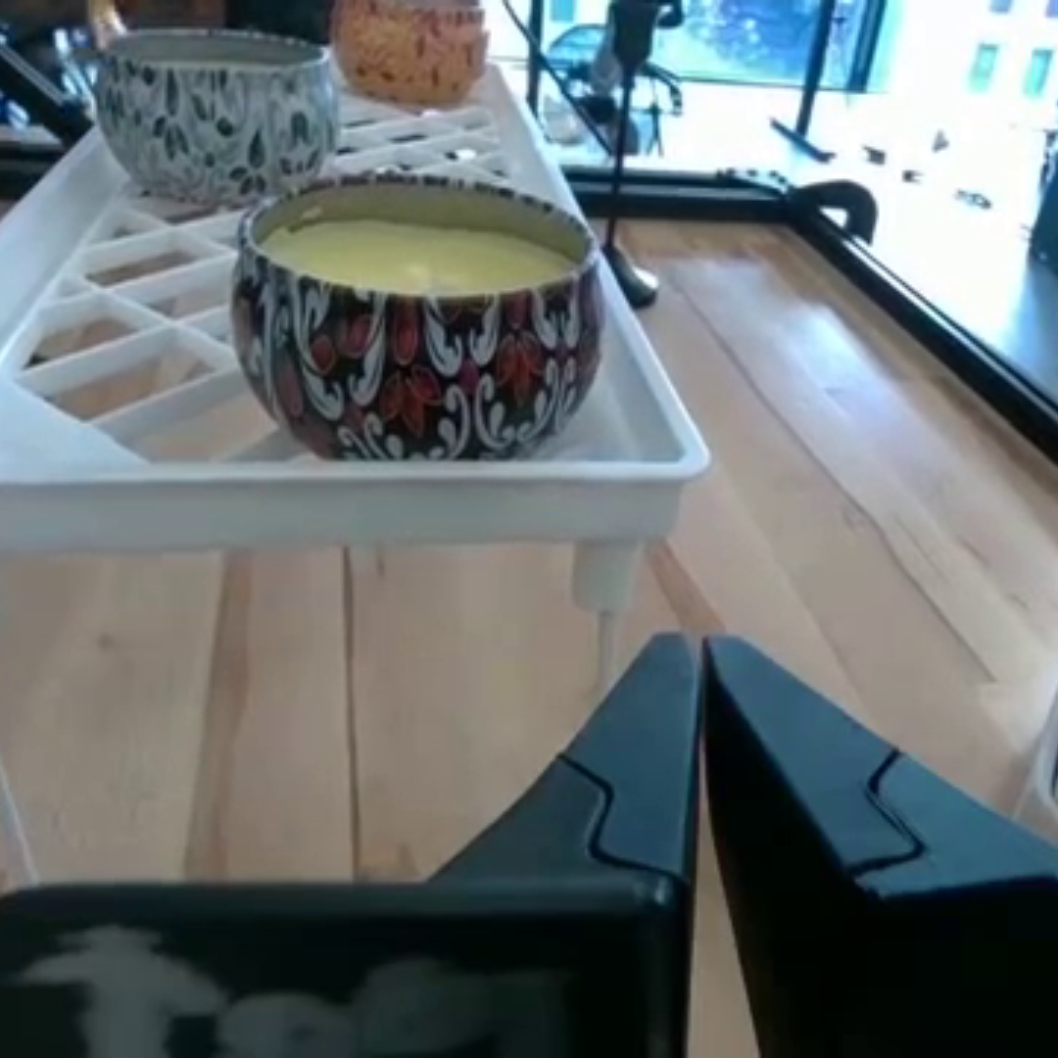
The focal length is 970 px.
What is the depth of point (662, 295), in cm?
63.4
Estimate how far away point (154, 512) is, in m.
0.139
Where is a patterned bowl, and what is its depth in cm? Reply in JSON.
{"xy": [401, 377], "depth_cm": 14.5}
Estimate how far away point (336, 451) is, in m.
0.153
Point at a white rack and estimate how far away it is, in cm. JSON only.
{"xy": [113, 454], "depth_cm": 15.0}
